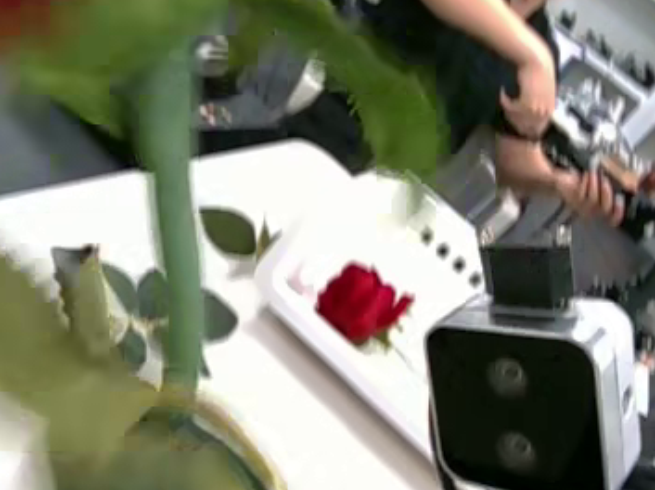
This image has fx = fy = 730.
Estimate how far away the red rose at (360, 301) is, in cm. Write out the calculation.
Real size ≈ 7.1 cm
Opposite edges: (335, 278), (391, 328)
Size in pixels = √((391 - 335)² + (328 - 278)²) = 75 px
Depth = focal length × real size / size in pixels = 730 × 7.1 / 75 = 69.1 cm
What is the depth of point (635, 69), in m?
5.185
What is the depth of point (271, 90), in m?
2.892
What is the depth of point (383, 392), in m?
0.631
